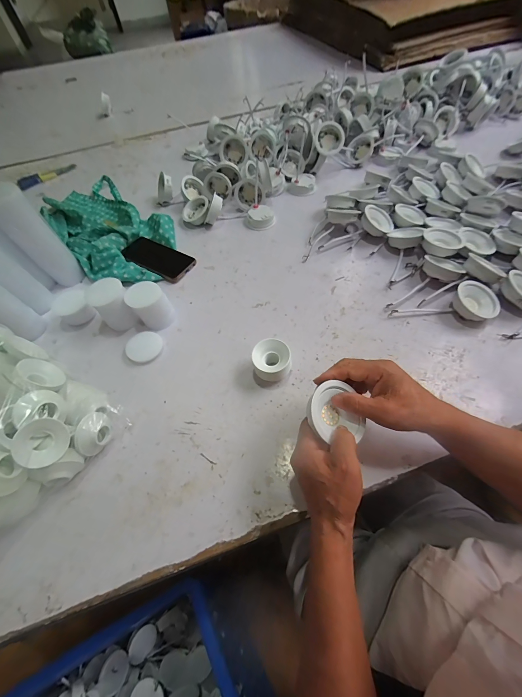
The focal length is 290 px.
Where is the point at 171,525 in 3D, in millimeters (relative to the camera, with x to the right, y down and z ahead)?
(-111, 219, 356)

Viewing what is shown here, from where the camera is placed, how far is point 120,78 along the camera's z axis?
1.30 m

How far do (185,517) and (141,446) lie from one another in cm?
11.7

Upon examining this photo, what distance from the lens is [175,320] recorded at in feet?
1.74

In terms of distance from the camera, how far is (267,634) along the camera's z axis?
2.729 ft

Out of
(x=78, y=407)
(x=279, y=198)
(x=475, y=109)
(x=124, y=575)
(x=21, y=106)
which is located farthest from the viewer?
(x=21, y=106)

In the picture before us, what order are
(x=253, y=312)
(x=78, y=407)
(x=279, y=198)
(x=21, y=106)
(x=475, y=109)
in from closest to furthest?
(x=78, y=407), (x=253, y=312), (x=279, y=198), (x=475, y=109), (x=21, y=106)

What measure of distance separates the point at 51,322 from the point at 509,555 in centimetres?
75.7

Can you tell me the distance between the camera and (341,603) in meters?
0.25

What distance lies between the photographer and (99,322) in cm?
53.9

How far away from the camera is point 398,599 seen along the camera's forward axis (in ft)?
1.05

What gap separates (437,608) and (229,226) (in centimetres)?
71.6

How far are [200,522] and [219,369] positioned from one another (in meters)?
0.21

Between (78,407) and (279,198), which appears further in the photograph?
(279,198)

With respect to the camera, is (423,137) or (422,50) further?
(422,50)

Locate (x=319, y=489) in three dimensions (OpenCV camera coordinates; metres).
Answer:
(0.056, 0.135, 0.275)

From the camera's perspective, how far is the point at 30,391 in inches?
14.24

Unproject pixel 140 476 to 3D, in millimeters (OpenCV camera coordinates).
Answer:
(-164, 173, 389)

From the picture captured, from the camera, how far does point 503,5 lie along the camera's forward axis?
1147mm

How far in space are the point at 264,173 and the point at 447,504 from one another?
740 millimetres

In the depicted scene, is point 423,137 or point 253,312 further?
point 423,137

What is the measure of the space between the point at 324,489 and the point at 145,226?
673 millimetres

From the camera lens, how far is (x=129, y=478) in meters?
0.39
